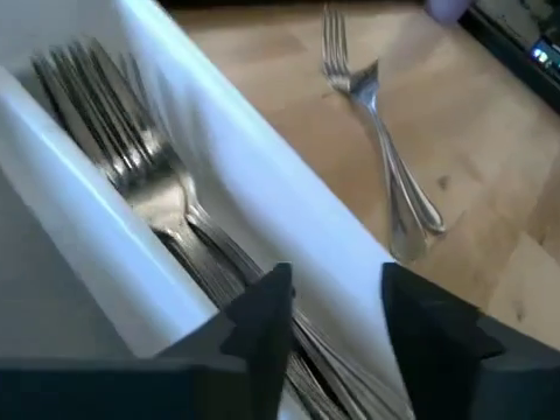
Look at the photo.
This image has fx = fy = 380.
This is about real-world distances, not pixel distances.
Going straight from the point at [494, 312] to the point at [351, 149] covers 13.6 cm.
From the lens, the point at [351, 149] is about 25.7 cm away.
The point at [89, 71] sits 15.9 cm from the camera.
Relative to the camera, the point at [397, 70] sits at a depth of 36.4 cm.
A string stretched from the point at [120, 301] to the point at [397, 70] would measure 33.1 cm.
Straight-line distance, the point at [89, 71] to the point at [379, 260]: 13.8 cm.
